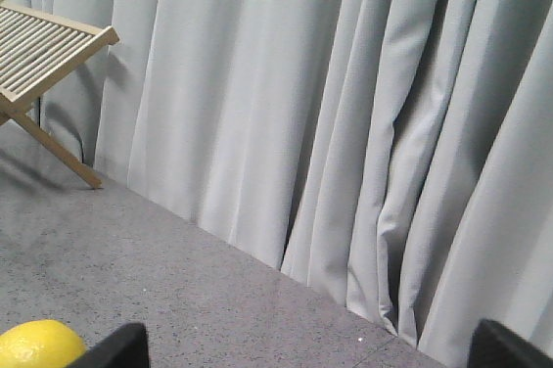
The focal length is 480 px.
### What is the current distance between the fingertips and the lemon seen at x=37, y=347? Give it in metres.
~0.290 metres

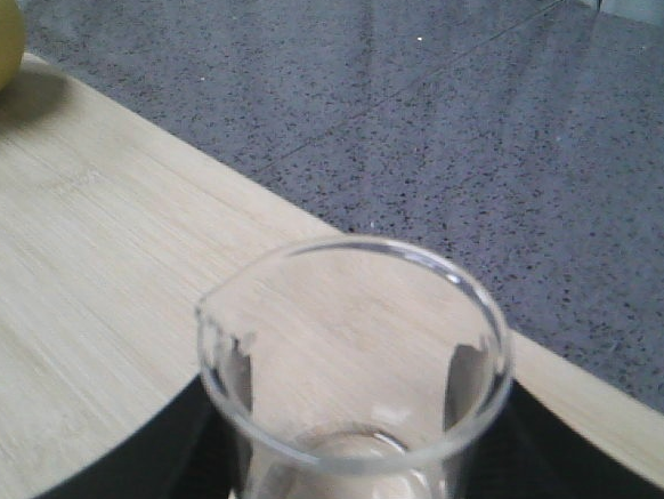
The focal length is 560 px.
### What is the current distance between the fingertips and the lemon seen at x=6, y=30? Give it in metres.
~0.225 metres

